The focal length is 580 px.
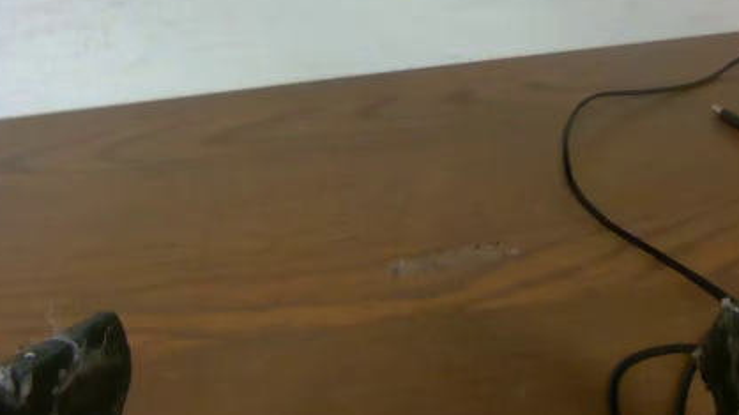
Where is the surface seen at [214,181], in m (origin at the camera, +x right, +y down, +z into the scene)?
(-0.126, -0.023, 0.479)

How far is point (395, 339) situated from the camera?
321 mm

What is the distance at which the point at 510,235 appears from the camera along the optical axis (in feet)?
1.23

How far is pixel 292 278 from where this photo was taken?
14.67 inches

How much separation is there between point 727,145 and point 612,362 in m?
0.24

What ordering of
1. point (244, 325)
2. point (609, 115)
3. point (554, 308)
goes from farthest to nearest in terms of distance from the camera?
point (609, 115), point (244, 325), point (554, 308)

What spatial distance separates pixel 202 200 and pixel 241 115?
0.14 meters

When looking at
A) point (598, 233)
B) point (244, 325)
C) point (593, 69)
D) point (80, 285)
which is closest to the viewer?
point (244, 325)

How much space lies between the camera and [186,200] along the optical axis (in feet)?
1.51

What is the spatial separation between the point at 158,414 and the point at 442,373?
0.474 feet

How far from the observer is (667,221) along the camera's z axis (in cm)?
36.6

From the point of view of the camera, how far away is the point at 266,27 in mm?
573

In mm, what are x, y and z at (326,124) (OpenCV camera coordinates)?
(-40, -78, 537)

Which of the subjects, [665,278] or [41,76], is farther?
[41,76]

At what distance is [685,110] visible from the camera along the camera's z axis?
478 millimetres

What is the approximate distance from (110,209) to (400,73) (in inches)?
12.32

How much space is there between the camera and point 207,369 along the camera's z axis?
12.65 inches

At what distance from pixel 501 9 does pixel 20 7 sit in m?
0.47

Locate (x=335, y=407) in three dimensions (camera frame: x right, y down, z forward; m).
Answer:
(-0.016, 0.097, 0.291)

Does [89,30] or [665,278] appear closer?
[665,278]

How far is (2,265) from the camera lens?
1.382 feet

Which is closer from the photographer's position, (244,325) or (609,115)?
(244,325)

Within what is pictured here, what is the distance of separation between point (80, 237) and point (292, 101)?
0.24 metres
